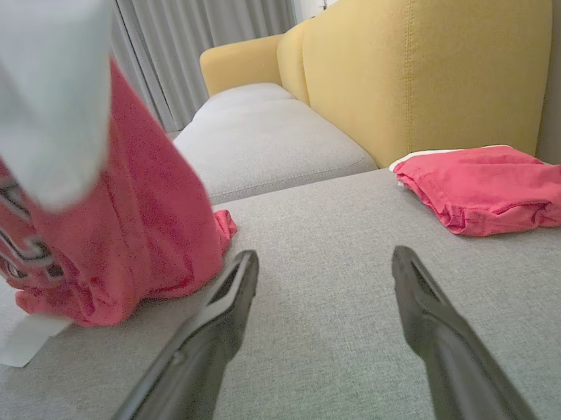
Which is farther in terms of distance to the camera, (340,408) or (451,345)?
(340,408)

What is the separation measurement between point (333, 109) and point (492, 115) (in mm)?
576

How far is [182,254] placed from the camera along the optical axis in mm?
271

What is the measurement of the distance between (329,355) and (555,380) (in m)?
0.130

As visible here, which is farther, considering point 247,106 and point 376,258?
point 247,106

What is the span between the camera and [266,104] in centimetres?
151.4

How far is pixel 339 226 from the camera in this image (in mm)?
339

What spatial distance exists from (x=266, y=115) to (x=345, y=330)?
103.8 centimetres

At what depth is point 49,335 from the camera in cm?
28.5

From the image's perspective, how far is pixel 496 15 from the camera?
20.43 inches

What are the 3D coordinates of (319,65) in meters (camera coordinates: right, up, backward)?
(0.143, 0.518, -1.216)

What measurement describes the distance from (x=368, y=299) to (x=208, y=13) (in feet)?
12.371

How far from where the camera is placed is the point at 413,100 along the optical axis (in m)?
0.582

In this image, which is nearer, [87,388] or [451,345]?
[451,345]

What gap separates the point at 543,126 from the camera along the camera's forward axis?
61.2cm

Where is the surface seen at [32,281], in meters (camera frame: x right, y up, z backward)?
(-0.177, -0.052, -0.251)

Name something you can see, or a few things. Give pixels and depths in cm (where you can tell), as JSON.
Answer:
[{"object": "garment", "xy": [119, 220]}, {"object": "yellow backrest", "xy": [420, 65], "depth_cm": 55.5}]

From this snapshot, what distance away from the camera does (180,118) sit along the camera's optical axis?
3.716 m
